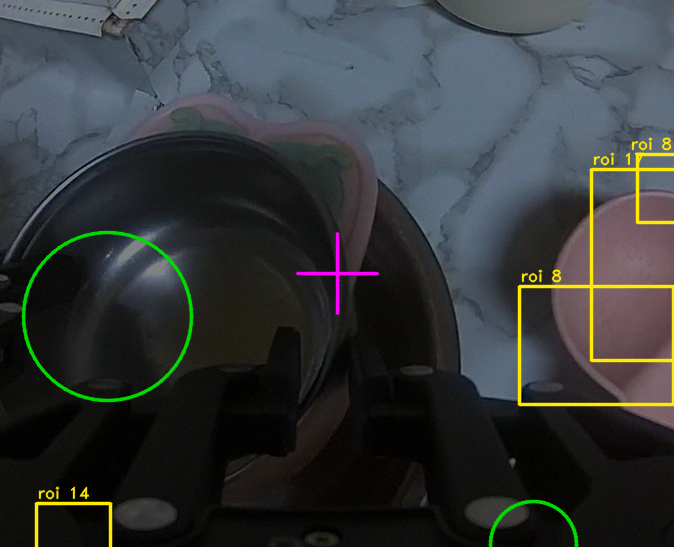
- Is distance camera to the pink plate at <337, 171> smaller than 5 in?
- No.
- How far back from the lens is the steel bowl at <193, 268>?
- The estimated depth of the steel bowl at <193, 268> from the camera is 7.7 in.
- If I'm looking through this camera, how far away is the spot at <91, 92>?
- In camera coordinates, the spot at <91, 92> has a depth of 12.8 in.
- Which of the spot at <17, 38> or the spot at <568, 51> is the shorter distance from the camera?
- Between the spot at <17, 38> and the spot at <568, 51>, the one closer to the camera is the spot at <568, 51>.
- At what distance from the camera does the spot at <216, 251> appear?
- From the lens, the spot at <216, 251> is about 7.6 in away.
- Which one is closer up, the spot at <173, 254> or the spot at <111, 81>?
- Of the spot at <173, 254> and the spot at <111, 81>, the camera is closer to the spot at <173, 254>.
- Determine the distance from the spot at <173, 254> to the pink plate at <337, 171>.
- Taking depth into account, the spot at <173, 254> and the pink plate at <337, 171> are 2.6 in apart.
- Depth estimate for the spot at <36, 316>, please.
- The scene depth at the spot at <36, 316> is 7.2 in.
